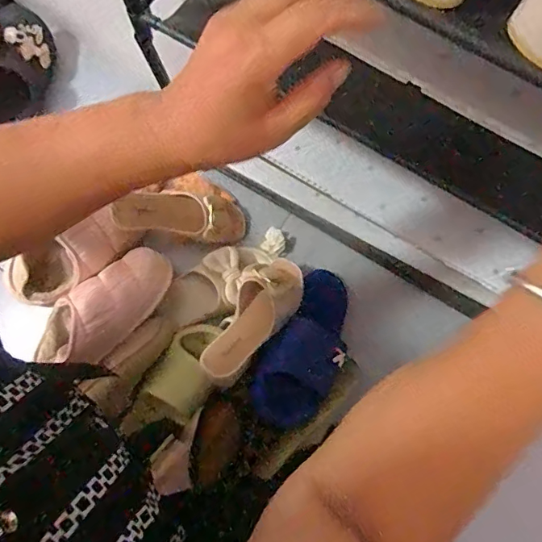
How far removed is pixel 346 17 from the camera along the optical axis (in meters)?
0.23

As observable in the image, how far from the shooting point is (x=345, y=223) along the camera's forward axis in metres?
0.78

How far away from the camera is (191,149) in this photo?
26.8 cm

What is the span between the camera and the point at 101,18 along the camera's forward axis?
94.9 cm

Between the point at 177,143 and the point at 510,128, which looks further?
the point at 510,128

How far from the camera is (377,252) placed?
2.560ft

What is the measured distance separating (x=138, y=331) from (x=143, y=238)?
0.16m

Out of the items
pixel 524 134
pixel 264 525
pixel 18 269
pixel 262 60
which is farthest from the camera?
pixel 18 269

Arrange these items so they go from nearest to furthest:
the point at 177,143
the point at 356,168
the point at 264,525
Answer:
the point at 177,143, the point at 264,525, the point at 356,168

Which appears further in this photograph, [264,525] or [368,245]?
[368,245]

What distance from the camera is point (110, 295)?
720 millimetres

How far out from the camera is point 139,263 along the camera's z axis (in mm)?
767

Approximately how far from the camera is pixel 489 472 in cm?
25.5

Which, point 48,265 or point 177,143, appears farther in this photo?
point 48,265

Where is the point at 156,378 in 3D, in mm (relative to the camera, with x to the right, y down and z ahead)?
(-179, 168, 731)

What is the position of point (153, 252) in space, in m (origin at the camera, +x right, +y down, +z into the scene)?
(-0.197, -0.031, 0.789)

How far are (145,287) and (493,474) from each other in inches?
23.05

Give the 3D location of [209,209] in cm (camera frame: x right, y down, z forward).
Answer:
(-10.0, -10.0, 75.9)

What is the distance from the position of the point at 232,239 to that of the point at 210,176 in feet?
0.44

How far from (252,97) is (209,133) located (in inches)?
1.26

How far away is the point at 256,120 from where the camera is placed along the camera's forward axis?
258 millimetres

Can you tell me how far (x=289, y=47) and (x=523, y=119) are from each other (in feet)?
1.05

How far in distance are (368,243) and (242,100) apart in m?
0.56
